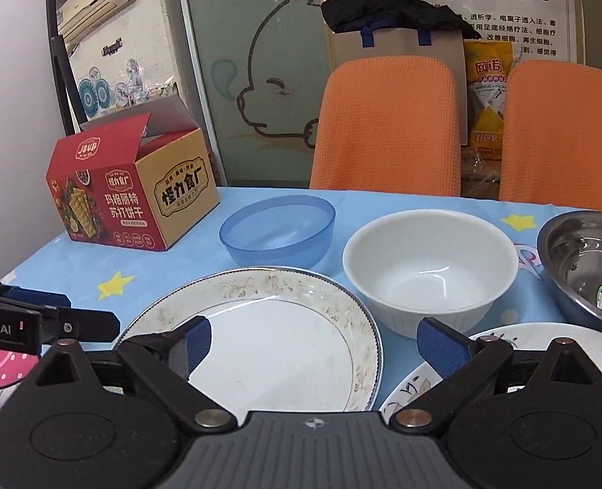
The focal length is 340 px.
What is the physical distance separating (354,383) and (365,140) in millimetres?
709

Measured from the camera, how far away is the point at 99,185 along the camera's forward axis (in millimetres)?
352

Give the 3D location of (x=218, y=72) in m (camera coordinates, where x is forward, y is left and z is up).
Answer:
(1.460, 0.403, 0.815)

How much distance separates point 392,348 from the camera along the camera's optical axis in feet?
0.683

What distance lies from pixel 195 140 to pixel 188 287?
22.6 cm

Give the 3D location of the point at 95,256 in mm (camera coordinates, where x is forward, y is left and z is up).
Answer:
(392, 270, -17)

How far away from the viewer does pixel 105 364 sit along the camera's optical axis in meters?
0.075

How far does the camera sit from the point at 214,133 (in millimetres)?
1657

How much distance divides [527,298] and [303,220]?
22.2 cm

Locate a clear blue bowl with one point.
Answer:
(278, 228)

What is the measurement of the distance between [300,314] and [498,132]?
3.270 ft

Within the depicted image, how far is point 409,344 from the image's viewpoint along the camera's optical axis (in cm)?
20.7

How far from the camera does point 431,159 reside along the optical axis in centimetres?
69.7

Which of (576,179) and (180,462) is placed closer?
(180,462)

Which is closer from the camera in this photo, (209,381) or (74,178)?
(209,381)

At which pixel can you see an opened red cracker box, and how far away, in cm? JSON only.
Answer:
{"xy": [127, 197], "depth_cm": 34.4}

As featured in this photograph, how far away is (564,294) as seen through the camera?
158 millimetres

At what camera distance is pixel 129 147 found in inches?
12.70

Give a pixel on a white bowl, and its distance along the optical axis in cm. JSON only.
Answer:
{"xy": [428, 266], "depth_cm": 25.3}

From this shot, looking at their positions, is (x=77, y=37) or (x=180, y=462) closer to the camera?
(x=180, y=462)
